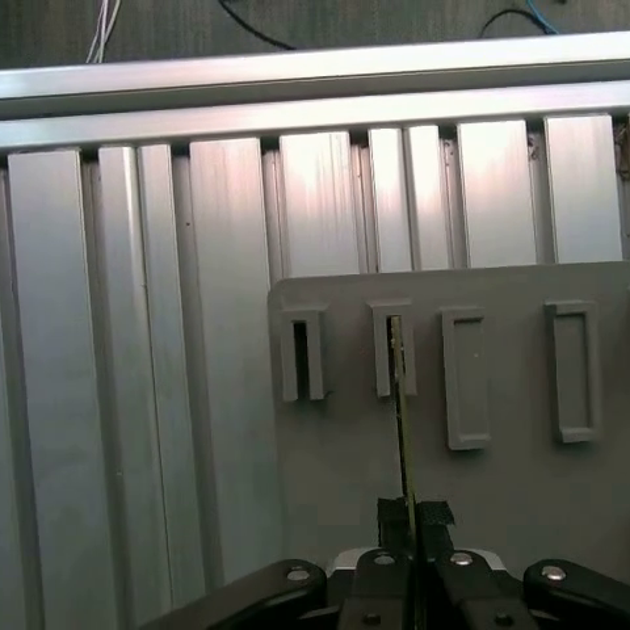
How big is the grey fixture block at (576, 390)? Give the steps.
Physical size: about 5.7 cm
Opposite edges: (571, 302), (579, 441)
Size in the image = sqrt((579 - 571)^2 + (441 - 302)^2) = 139 px
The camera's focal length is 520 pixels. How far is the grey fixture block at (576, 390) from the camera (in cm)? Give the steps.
Depth = focal length * physical size / size in the image = 520 * 5.7 / 139 = 21.3 cm
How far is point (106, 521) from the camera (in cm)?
22.7
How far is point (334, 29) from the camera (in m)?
1.048
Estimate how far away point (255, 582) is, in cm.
10.0
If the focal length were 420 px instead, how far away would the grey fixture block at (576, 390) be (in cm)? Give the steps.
Depth = focal length * physical size / size in the image = 420 * 5.7 / 139 = 17.2 cm
